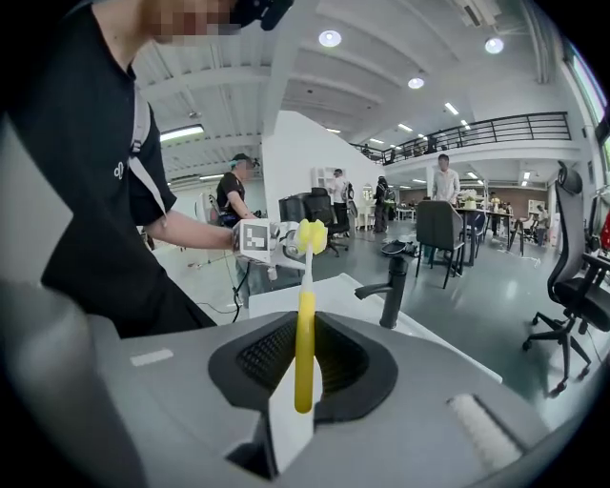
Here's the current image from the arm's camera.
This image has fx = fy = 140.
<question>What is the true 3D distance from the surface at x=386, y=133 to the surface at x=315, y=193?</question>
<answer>7.319 meters</answer>
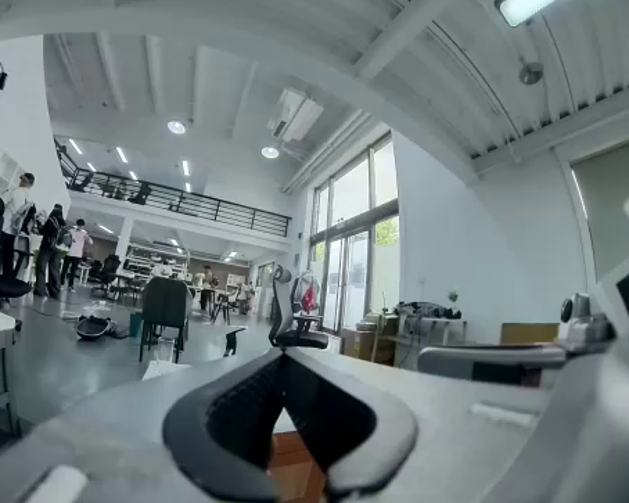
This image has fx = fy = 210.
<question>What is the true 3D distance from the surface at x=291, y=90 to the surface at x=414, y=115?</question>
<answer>3.546 meters</answer>
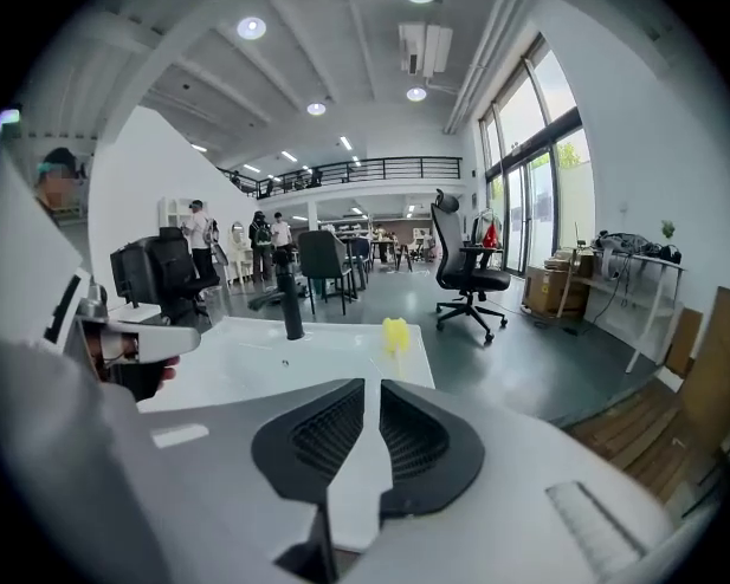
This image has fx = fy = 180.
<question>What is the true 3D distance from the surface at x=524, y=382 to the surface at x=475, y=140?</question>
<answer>5.762 meters</answer>
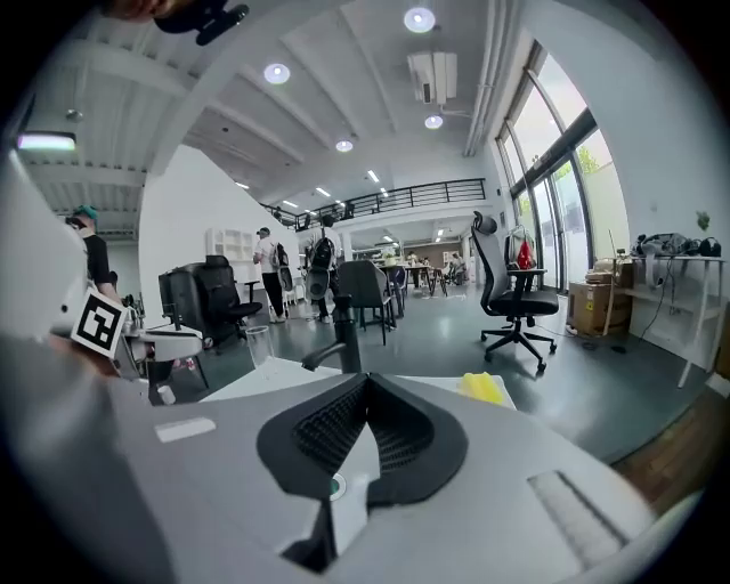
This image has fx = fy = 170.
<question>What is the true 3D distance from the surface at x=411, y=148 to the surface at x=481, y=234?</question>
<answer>5.961 meters</answer>
